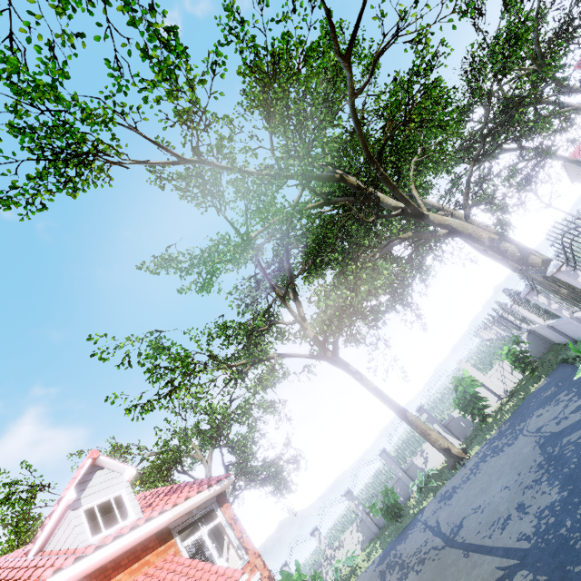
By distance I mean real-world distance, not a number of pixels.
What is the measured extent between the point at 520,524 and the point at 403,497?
1128cm

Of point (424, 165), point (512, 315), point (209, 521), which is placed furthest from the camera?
point (424, 165)

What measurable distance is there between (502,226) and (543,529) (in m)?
16.4

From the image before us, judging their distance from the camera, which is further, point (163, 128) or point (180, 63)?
point (163, 128)

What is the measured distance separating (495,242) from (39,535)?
18080mm

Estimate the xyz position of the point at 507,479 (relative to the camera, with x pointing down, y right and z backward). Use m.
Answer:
(5.17, 5.92, -7.94)

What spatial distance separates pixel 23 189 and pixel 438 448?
729 inches

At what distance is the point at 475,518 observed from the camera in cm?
786

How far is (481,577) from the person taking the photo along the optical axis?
5.82m

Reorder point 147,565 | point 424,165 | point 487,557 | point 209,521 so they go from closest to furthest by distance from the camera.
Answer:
point 487,557, point 147,565, point 209,521, point 424,165

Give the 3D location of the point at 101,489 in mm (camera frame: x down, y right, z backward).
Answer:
(6833, -6490, -9961)

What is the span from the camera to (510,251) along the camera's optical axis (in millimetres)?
9945

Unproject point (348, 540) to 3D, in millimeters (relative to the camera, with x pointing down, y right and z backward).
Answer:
(14111, 3253, -16391)

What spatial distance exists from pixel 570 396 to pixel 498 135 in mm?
37584

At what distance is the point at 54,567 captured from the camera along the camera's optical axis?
24.2 ft

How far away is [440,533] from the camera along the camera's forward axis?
9.11 meters

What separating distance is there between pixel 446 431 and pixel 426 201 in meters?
26.2

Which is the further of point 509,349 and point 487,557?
point 509,349

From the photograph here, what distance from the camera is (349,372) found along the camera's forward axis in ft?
50.4

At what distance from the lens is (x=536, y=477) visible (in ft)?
22.3

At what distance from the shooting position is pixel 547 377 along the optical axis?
11.2 m

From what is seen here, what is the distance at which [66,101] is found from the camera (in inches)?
355

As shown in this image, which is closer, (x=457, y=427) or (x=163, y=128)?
(x=163, y=128)
